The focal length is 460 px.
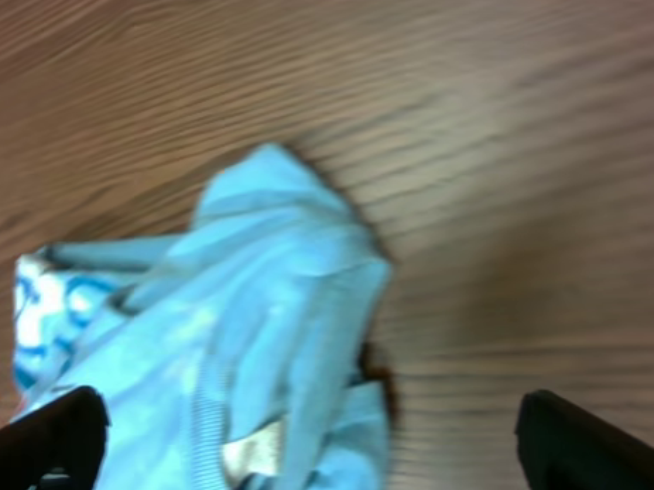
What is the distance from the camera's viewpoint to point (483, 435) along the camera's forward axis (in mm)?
221

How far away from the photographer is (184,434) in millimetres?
206

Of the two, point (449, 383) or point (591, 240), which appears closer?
point (591, 240)

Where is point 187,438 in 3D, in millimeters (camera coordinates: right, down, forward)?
(-64, 88, 205)

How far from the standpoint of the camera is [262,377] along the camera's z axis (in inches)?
8.15

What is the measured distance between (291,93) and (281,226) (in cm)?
7.4

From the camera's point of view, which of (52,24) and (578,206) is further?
(52,24)

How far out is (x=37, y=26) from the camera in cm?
27.0

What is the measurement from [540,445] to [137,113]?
0.252 m

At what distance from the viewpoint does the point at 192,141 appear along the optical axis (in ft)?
0.817

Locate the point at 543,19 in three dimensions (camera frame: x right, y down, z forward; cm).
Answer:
(9.1, -9.6, 19.5)

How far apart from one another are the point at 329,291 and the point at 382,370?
5.6 cm

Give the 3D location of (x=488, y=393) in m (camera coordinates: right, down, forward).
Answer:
(0.076, 0.070, 0.219)

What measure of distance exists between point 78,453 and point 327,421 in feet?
0.457

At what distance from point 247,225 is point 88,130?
0.448ft

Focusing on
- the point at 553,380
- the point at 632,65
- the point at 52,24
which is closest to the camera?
the point at 632,65

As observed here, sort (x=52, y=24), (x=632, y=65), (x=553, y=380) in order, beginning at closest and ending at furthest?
(x=632, y=65) → (x=553, y=380) → (x=52, y=24)

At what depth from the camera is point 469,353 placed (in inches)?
8.62

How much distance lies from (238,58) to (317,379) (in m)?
0.165

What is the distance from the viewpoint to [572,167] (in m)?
0.198

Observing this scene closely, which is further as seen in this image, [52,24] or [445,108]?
[52,24]

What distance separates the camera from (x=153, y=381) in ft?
0.674

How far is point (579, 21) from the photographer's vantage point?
0.629 feet
